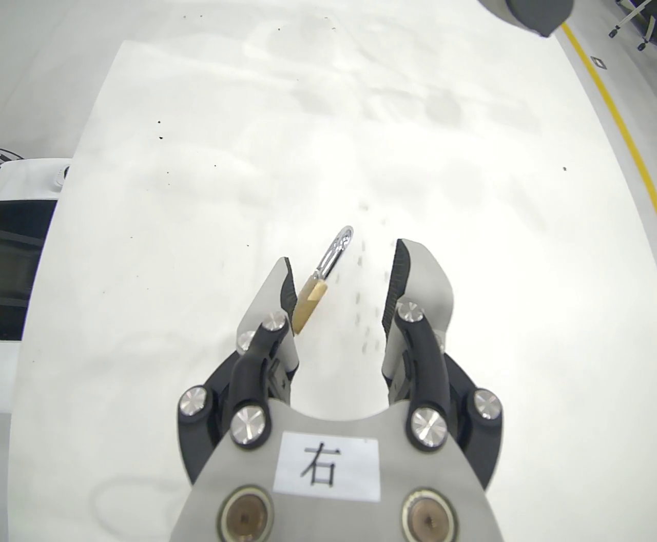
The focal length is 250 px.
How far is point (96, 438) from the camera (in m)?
0.152
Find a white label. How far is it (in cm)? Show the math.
Location: (343, 463)
Opposite edges: (277, 462), (379, 471)
Size in pixels = √((379 - 277)² + (471 - 462)²) = 102 px
True size ≈ 2.2 cm
Depth = focal length · true size / size in pixels = 250 · 2.2 / 102 = 5.4 cm
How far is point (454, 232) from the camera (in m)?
0.204
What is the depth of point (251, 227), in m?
0.199
